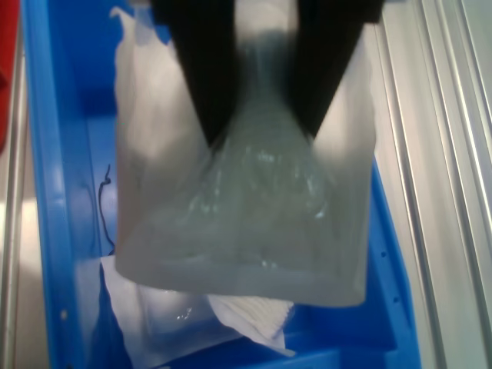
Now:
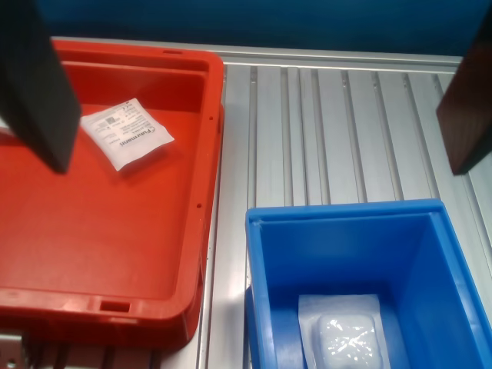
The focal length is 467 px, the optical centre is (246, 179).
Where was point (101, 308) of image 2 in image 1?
out of view
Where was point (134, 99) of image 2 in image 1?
out of view
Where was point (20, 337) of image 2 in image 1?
out of view
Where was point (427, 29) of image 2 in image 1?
out of view
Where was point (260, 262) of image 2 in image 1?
[41, 27]
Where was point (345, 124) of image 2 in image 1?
out of view
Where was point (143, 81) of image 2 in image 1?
out of view
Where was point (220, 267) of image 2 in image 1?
hidden
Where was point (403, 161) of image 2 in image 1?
out of view
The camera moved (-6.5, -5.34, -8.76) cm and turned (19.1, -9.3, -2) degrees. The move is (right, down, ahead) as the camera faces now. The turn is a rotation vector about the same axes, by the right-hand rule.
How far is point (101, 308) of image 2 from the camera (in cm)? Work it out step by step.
Match in image 1: out of view, so can't triangulate
Depth by eye: about 34.6 cm
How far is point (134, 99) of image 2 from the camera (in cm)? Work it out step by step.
Match in image 1: out of view, so can't triangulate
Depth by eye: about 54.0 cm
